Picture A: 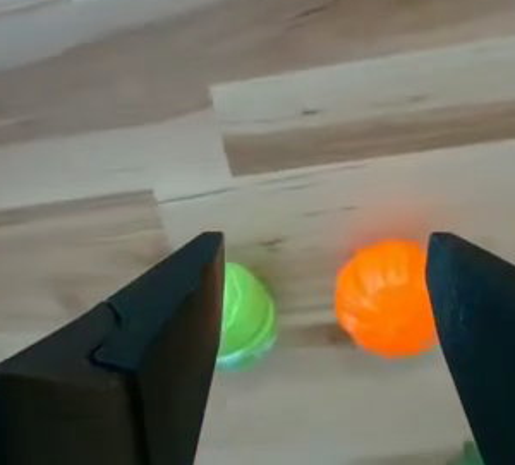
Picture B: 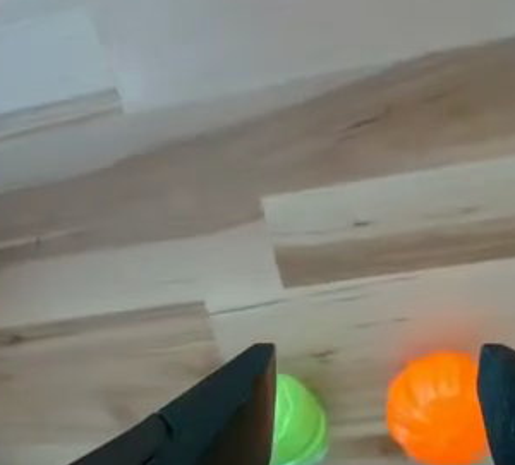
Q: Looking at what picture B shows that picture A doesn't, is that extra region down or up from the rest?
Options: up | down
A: up
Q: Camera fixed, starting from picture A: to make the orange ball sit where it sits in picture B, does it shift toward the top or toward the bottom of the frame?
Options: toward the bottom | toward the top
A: toward the bottom
